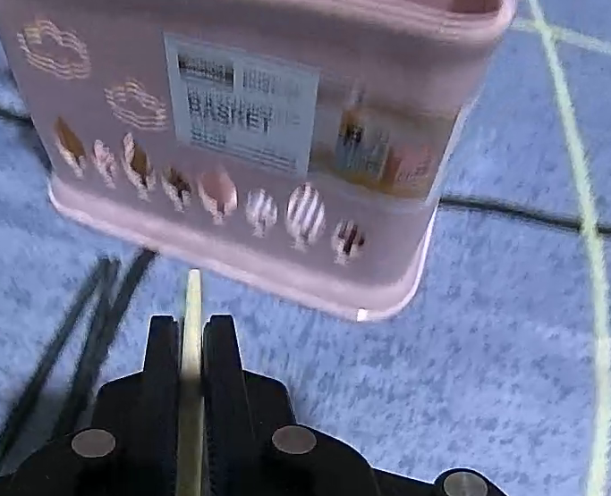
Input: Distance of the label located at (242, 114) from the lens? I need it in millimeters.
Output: Approximately 133 mm.
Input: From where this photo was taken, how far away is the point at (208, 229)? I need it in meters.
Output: Approximately 0.180 m.
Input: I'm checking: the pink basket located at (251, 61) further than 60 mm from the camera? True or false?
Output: True.
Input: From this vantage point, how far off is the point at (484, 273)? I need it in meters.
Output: Approximately 0.195 m.
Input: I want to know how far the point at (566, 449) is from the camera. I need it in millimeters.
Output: Approximately 158 mm.
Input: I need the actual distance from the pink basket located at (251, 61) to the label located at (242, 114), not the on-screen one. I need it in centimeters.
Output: Approximately 1.8 cm.
